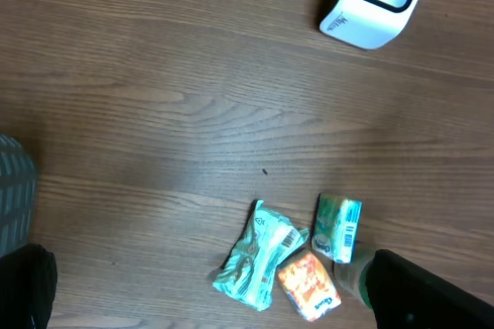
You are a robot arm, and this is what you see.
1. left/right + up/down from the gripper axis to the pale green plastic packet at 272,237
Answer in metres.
In the gripper's own frame, pointing the fingers straight at the pale green plastic packet at 272,237 calls for a shift of 0.078 m to the right and 0.199 m down.
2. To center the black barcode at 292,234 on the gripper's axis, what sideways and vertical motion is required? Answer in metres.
The sideways and vertical offset from the gripper's axis to the black barcode at 292,234 is 0.104 m to the right and 0.200 m down.
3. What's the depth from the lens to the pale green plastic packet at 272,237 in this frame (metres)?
As far as I can tell, the pale green plastic packet at 272,237 is 0.397 m from the camera.
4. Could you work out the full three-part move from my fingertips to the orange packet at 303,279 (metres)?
To bring the fingertips to the orange packet at 303,279, the gripper must move 0.119 m to the right, 0.251 m down and 0.222 m forward.
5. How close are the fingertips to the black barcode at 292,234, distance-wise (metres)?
The gap from the gripper tips to the black barcode at 292,234 is around 0.333 m.
